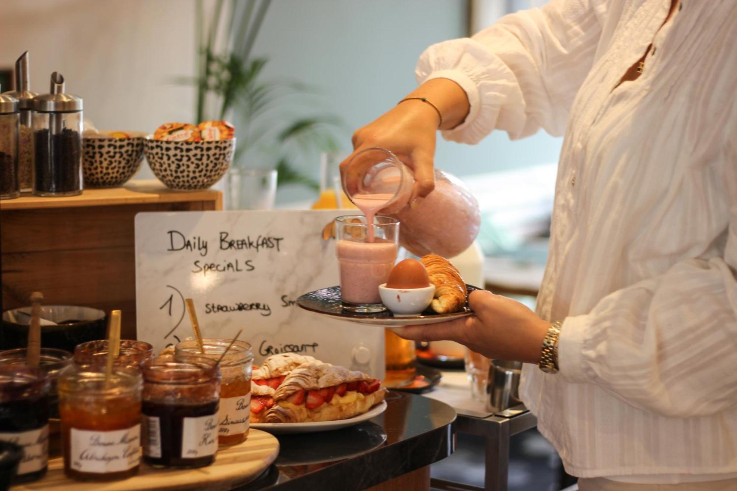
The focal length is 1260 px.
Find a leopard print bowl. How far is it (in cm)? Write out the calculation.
Location: (188, 162)
Endpoints: (146, 159), (231, 161)
Span in the image = √((231 - 146)² + (161 - 159)²) = 85 px
Real span ≈ 10.9 cm
Distance = focal length · real span / span in the image = 1260 · 10.9 / 85 = 161.6 cm
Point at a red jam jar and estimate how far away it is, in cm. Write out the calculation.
Location: (100, 422)
Endpoints: (97, 365), (103, 480)
Span in the image = √((103 - 97)² + (480 - 365)²) = 115 px
Real span ≈ 10.8 cm
Distance = focal length · real span / span in the image = 1260 · 10.8 / 115 = 118.3 cm
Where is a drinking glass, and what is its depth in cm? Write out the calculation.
Location: (364, 259)
Endpoints: (359, 311), (365, 217)
Span in the image = √((365 - 359)² + (311 - 217)²) = 94 px
Real span ≈ 10.7 cm
Distance = focal length · real span / span in the image = 1260 · 10.7 / 94 = 143.4 cm
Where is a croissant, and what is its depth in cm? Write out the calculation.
Location: (323, 394)
Endpoints: (266, 412), (382, 387)
Span in the image = √((382 - 266)² + (412 - 387)²) = 119 px
Real span ≈ 13.5 cm
Distance = focal length · real span / span in the image = 1260 · 13.5 / 119 = 142.9 cm
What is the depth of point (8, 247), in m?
1.603
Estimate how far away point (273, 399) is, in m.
1.401
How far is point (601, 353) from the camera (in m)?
1.271
